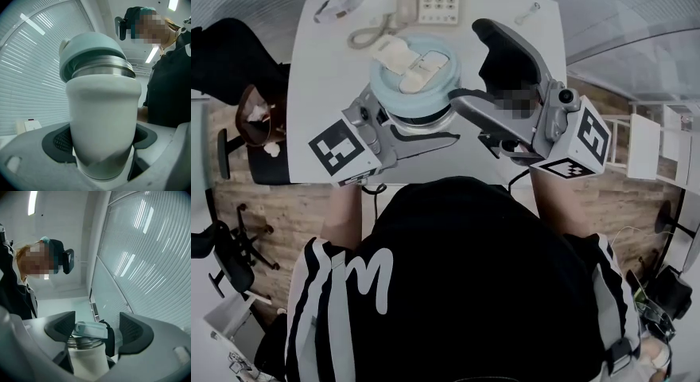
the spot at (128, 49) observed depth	1.87m.
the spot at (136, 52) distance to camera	1.85m.
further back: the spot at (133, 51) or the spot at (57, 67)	The spot at (133, 51).
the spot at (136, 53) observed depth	1.92m.
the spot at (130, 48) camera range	1.80m.
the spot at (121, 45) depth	1.80m.
